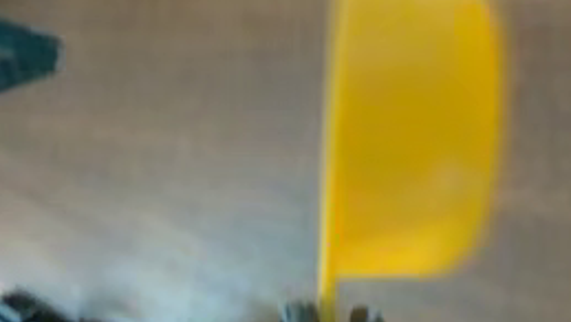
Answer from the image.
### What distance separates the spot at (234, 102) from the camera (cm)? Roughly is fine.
46

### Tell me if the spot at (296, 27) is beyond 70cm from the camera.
Nope

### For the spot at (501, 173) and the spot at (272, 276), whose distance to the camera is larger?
spot at (272, 276)

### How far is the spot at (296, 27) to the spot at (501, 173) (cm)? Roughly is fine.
16

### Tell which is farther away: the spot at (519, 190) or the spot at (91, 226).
spot at (91, 226)

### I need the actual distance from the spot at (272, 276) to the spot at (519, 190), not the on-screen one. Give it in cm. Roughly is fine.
16

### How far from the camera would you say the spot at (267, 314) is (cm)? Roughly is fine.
41

